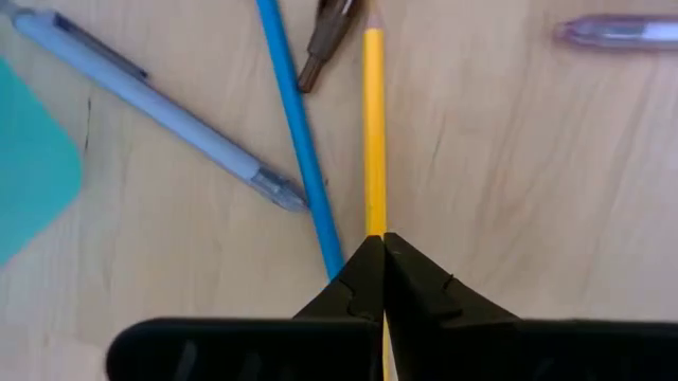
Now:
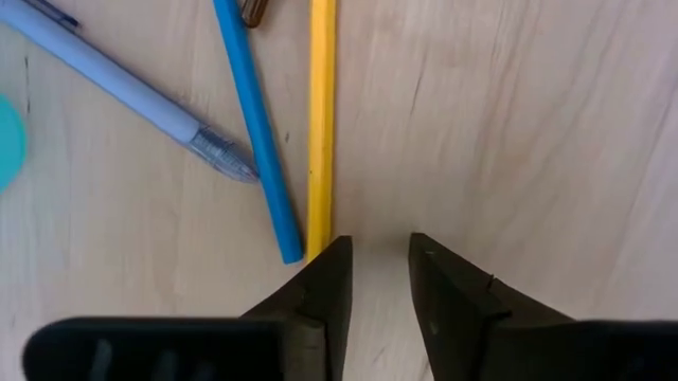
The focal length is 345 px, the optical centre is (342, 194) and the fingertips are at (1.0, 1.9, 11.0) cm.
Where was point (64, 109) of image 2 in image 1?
[122, 146]
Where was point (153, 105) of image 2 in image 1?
[217, 148]
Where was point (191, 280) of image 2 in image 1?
[232, 301]
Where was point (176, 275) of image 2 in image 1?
[215, 298]
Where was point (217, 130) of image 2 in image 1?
[274, 170]
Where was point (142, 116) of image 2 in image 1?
[205, 157]
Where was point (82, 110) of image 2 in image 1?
[141, 148]
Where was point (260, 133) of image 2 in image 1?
[312, 174]
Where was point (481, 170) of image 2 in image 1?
[484, 218]
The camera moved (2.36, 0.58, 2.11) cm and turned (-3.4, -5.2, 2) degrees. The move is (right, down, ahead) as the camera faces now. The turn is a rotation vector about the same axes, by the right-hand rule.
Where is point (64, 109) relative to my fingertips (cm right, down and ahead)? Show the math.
In image 1: (122, 146)
Lens distortion: small
Without the rotation = (122, 146) rotated by (3.4, 5.2, -2) degrees = (160, 135)
Disparity in x = 160 - 64 = 96 px
Pixels from centre = 160 - 342 = -182 px
Depth = (focal length × move right - pixels from centre × move ahead) / disparity = (345 × 2.36 - (-182) × 2.11) / 96 = (814.2 - (-384.02)) / 96 = 1198.22 / 96 = 12.5 cm
Right of the camera = (x - centre x) × depth / focal length = (64 - 342) × 12.5 / 345 = -10.1 cm
Down from the camera = (y - centre y) × depth / focal length = (109 - 194) × 12.5 / 345 = -3.1 cm
From the fingertips = (right, down, depth) - fingertips = (-10.1, -3.1, 12.5) - (1.0, 1.9, 11.0) = (-11.1, -5.0, 1.5) cm
Is that point where the fingertips would close? no
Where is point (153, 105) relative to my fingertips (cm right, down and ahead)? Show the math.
In image 1: (217, 148)
Lens distortion: small
Without the rotation = (217, 148) rotated by (3.4, 5.2, -2) degrees = (249, 132)
Disparity in x = 249 - 153 = 96 px
Pixels from centre = 249 - 342 = -93 px
Depth = (focal length × move right - pixels from centre × move ahead) / disparity = (345 × 2.36 - (-93) × 2.11) / 96 = (814.2 - (-196.23)) / 96 = 1010.43 / 96 = 10.5 cm
Right of the camera = (x - centre x) × depth / focal length = (153 - 342) × 10.5 / 345 = -5.8 cm
Down from the camera = (y - centre y) × depth / focal length = (105 - 194) × 10.5 / 345 = -2.7 cm
From the fingertips = (right, down, depth) - fingertips = (-5.8, -2.7, 10.5) - (1.0, 1.9, 11.0) = (-6.8, -4.6, -0.5) cm
Is that point where the fingertips would close? no
